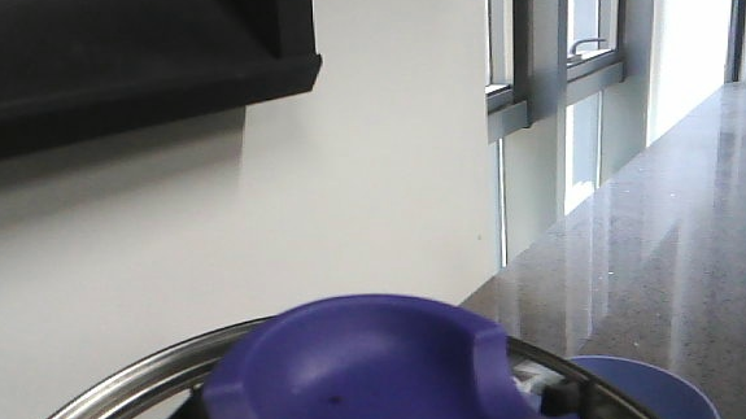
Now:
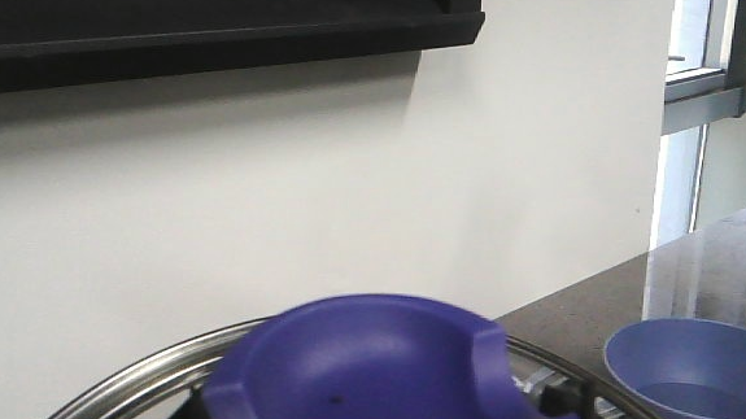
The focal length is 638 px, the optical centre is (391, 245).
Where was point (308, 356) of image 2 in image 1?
moved
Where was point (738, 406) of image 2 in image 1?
out of view
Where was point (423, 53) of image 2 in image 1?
[250, 106]
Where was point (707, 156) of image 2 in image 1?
[507, 165]
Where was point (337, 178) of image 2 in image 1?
[166, 267]
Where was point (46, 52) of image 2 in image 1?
out of view
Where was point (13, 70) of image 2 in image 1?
out of view
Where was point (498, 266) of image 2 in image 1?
hidden
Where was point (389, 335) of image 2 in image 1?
moved
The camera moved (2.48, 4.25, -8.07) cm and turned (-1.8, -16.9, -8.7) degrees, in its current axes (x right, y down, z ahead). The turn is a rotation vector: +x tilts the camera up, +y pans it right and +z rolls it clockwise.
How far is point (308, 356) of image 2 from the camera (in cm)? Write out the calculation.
Same point in image 1: it moved, so can't triangulate
Estimated depth ≈ 11.7 cm
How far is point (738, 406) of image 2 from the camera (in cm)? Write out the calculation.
Same point in image 1: out of view, so can't triangulate
Estimated depth ≈ 54.5 cm
